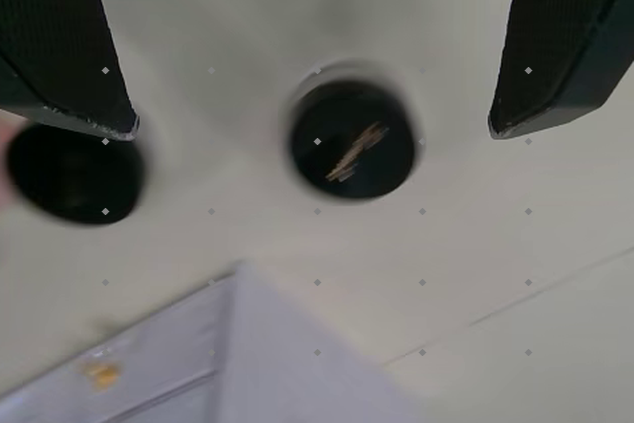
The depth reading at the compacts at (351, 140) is 7.9 in.
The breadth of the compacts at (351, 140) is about 1.9 in.
